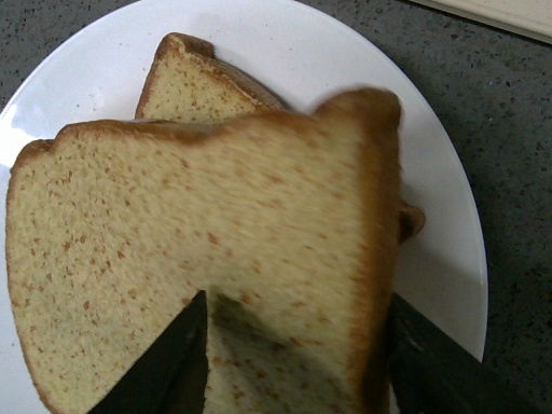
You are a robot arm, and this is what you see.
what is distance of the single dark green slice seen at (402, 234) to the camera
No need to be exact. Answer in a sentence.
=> I don't see any single dark green slice in this image.
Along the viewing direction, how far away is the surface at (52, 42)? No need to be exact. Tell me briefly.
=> Close to 220 millimetres.
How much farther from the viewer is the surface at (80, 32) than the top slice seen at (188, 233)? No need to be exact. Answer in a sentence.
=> That's about 70 millimetres.
